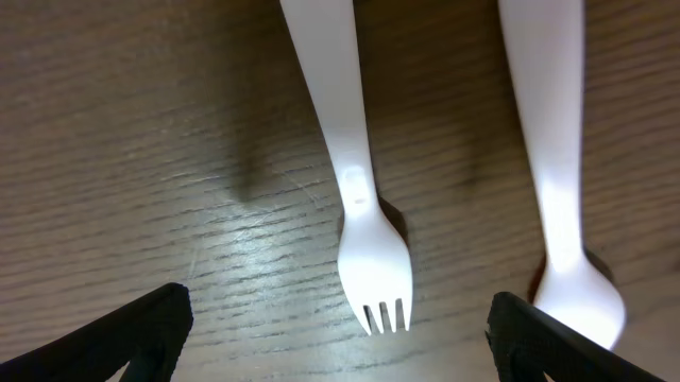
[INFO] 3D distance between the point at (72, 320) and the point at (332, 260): 11.5 centimeters
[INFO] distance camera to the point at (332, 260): 13.3 centimeters
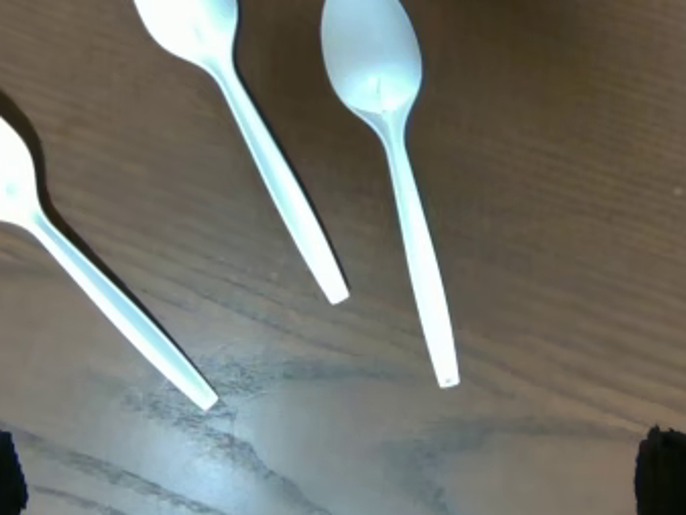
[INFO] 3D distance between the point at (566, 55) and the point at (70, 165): 20.2 centimeters
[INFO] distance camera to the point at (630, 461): 27.5 centimeters
